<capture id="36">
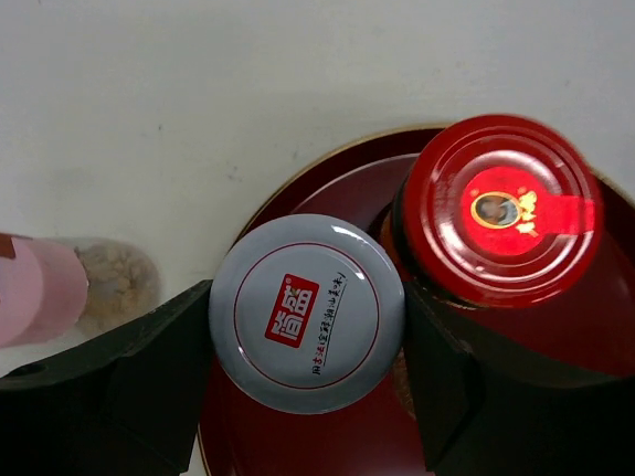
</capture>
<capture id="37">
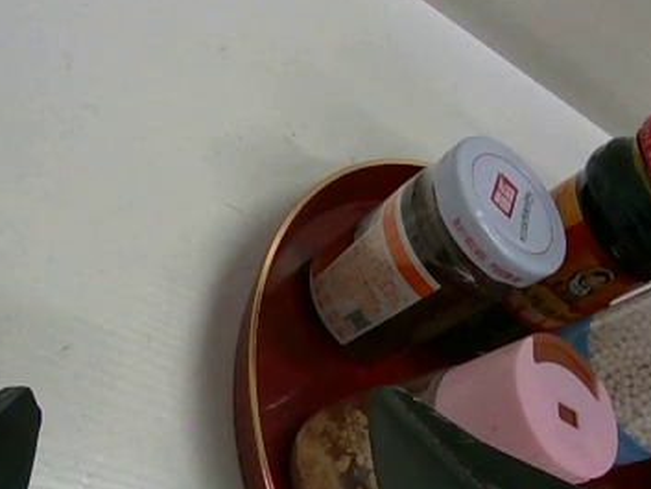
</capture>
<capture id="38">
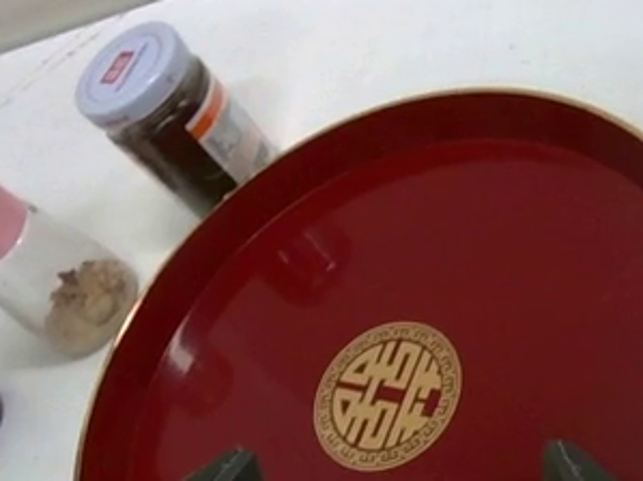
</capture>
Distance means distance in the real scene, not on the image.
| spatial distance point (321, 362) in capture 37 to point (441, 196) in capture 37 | 0.094 metres |
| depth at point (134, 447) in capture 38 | 0.416 metres |
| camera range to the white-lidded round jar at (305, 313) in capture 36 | 0.130 metres |
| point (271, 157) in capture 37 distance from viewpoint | 0.371 metres |
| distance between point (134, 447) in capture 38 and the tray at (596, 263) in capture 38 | 0.236 metres |
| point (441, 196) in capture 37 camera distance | 0.276 metres |
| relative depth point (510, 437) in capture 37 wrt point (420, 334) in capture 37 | -0.101 metres |
